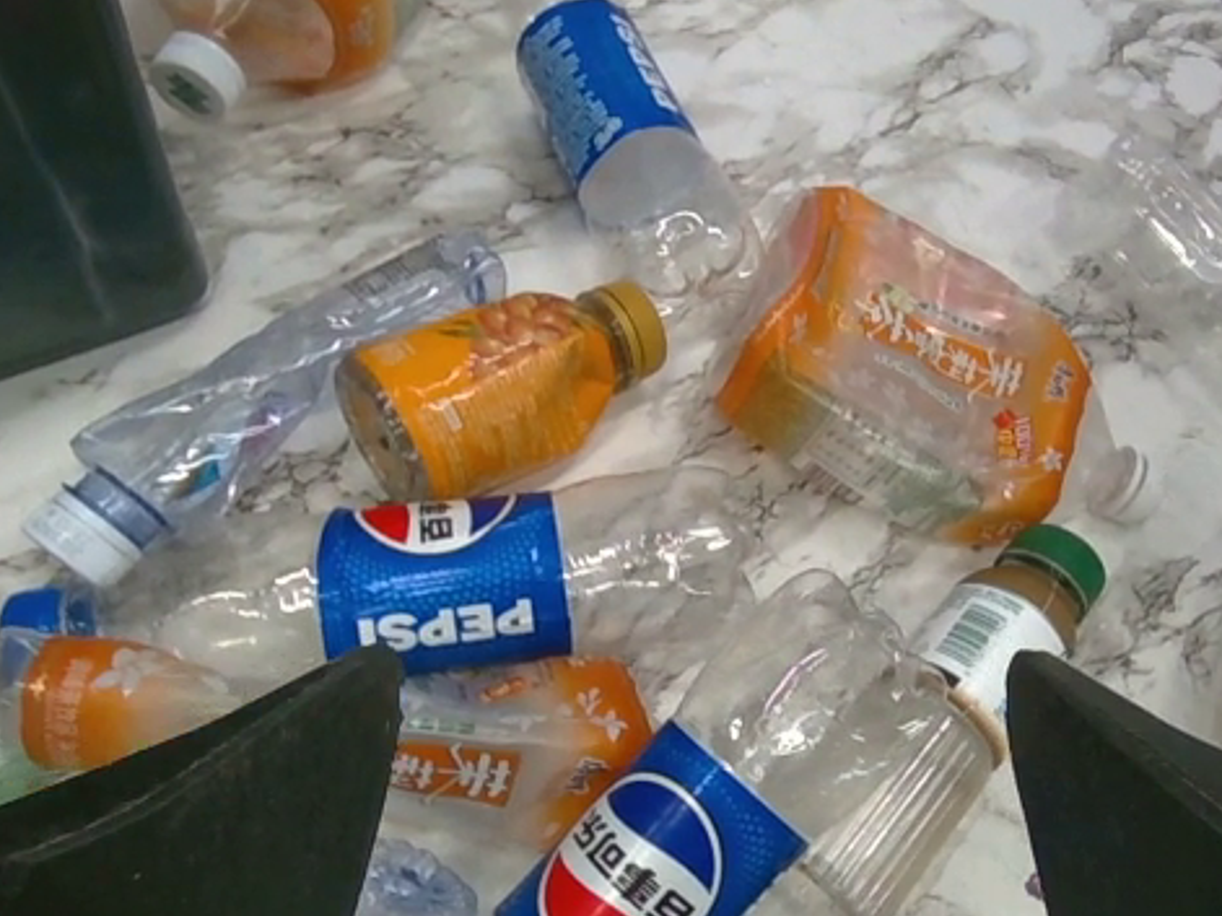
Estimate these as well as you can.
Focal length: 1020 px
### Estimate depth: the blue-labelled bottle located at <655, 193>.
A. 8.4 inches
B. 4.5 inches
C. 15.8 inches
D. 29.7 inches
C.

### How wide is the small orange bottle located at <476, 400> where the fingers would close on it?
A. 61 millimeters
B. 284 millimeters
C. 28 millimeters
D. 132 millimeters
A.

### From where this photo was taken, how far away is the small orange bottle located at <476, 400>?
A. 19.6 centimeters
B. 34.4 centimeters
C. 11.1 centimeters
B.

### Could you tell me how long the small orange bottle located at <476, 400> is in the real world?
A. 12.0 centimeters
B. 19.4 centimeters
A.

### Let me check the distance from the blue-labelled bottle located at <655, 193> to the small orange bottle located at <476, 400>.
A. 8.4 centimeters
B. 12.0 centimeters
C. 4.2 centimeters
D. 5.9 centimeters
B.

